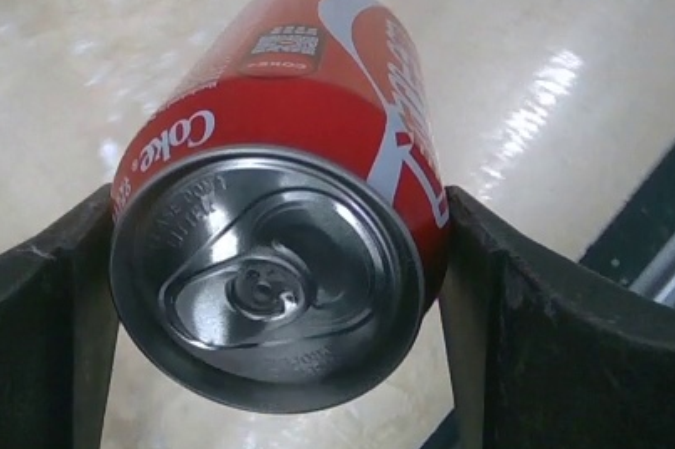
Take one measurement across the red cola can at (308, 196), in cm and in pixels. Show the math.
Physical size ≈ 5.9 cm
Opposite edges: (114, 196), (444, 196)
Apparent size = 444 - 114 = 330 px
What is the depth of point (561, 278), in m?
0.093
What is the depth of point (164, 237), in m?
0.112
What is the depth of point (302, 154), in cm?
10.3
